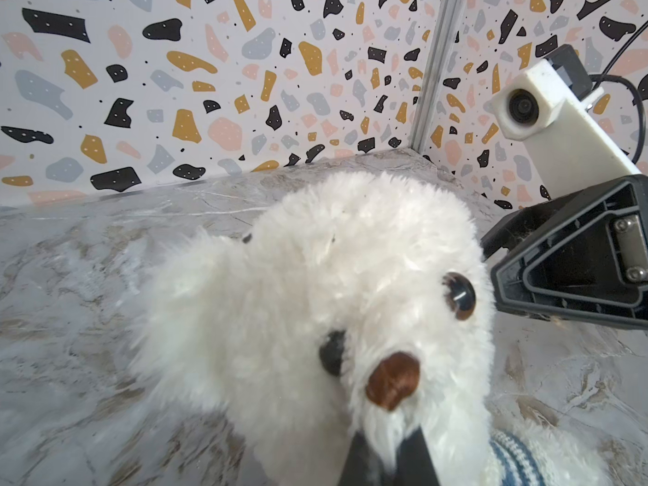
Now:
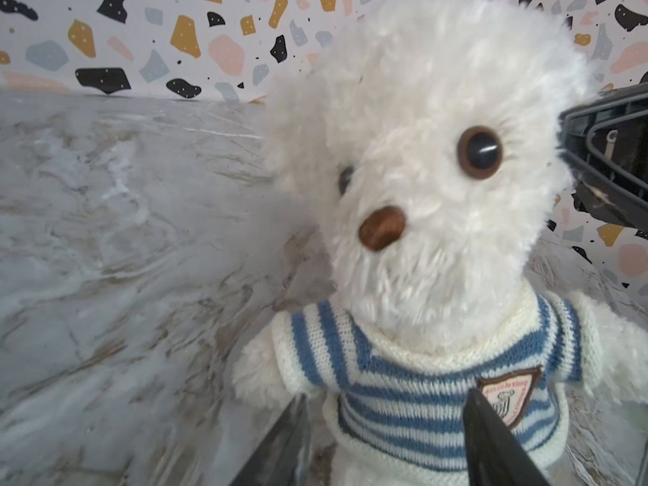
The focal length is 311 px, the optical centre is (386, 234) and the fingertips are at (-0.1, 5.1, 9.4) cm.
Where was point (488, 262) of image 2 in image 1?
[474, 396]
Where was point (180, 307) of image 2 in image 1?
[191, 414]
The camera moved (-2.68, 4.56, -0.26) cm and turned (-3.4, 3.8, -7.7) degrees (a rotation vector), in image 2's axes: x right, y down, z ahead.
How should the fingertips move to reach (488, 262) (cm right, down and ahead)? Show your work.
Match in image 1: (474, 396)
Lens distortion: small
With the camera's turn undone = (474, 396) rotated by (3.4, -3.8, 7.7) degrees = (430, 380)
Disparity in y = 380 − 262 = 118 px
Pixels from centre = 380 − 234 = 146 px
Depth = (focal length × move down − pixels from centre × move ahead) ÷ disparity = (311 × 4.56 − 146 × (-0.26)) ÷ 118 = (1418.16 − (-37.96)) ÷ 118 = 1456.12 ÷ 118 = 12.3 cm
Right of the camera = (x − centre x) × depth ÷ focal length = (488 − 386) × 12.3 ÷ 311 = 4.0 cm
Down from the camera = (y − centre y) × depth ÷ focal length = (262 − 234) × 12.3 ÷ 311 = 1.1 cm
From the fingertips = (right, down, depth) − fingertips = (4.0, 1.1, 12.3) − (-0.1, 5.1, 9.4) = (4.1, -4.0, 2.9) cm
Between the fingers? no
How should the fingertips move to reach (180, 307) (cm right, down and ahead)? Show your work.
Match in image 1: (191, 414)
Lens distortion: small, but non-square pixels can throw off triangulation
Depth by eye ≈ 26.7 cm
Right of the camera ≈ -17.7 cm
Down from the camera ≈ 5.9 cm
From the fingertips = (right, down, depth) − fingertips = (-17.7, 5.9, 26.7) − (-0.1, 5.1, 9.4) = (-17.6, 0.8, 17.3) cm
Between the fingers? no
